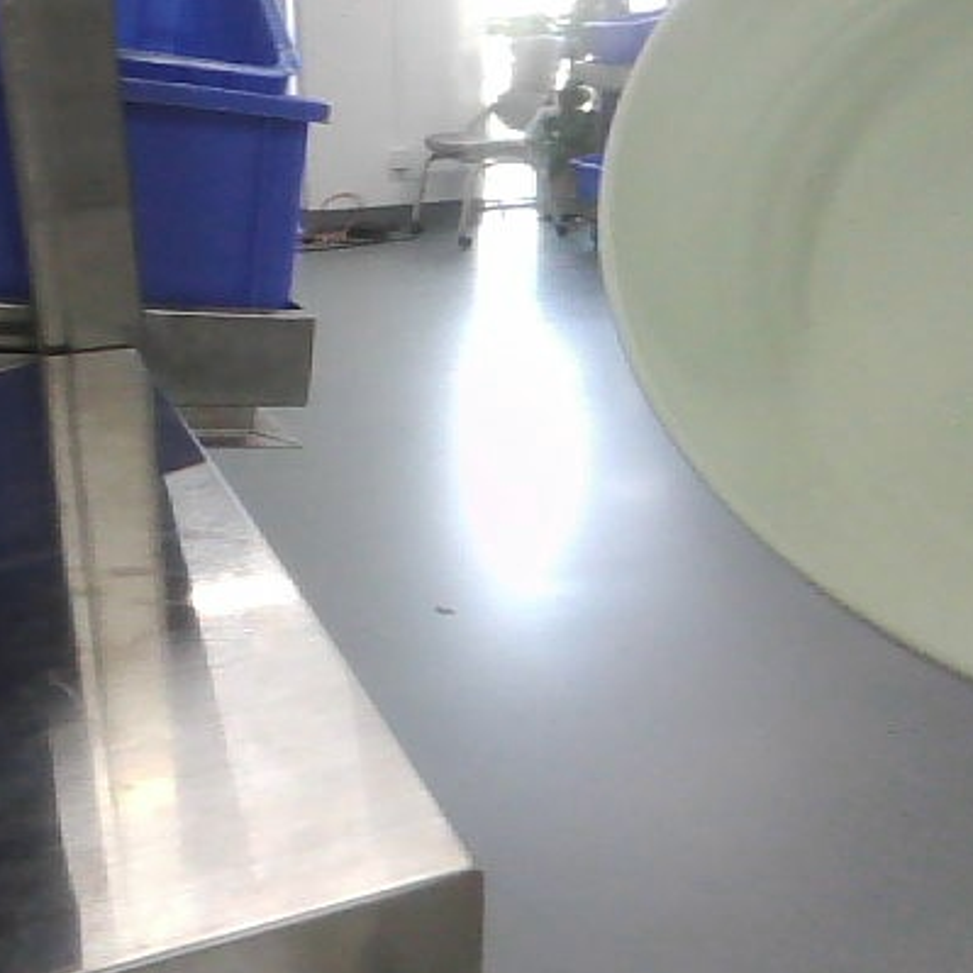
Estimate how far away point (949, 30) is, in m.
0.263
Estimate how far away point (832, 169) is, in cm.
25.2
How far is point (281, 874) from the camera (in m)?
0.298
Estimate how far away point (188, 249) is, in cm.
85.2
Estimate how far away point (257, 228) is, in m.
0.864
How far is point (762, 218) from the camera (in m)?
0.250
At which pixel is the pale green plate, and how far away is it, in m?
(869, 225), 0.241 m
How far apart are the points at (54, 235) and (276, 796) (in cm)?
51.9
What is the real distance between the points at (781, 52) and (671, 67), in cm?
3.0
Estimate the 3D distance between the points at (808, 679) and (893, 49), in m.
1.752
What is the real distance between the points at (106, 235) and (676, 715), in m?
1.268
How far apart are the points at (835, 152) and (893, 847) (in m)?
1.412
